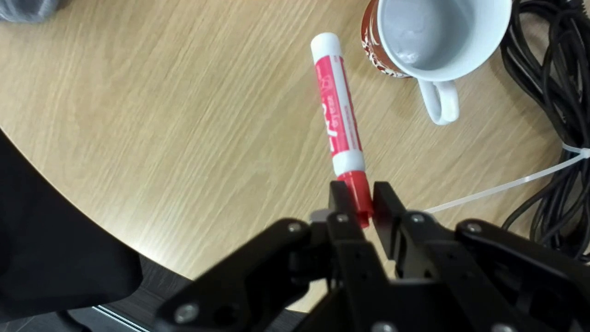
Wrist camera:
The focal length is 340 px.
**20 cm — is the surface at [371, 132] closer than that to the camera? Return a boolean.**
False

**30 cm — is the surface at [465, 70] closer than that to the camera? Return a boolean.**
True

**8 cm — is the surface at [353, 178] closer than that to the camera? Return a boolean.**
False

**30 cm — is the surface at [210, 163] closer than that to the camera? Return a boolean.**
False

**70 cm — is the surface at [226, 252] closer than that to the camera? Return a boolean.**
True

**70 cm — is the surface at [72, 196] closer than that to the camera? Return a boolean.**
True

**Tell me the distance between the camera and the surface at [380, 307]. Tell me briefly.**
The camera is 7.6 cm from the surface at [380, 307].

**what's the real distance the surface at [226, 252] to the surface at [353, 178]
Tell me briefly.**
Best guess: 27.8 cm.

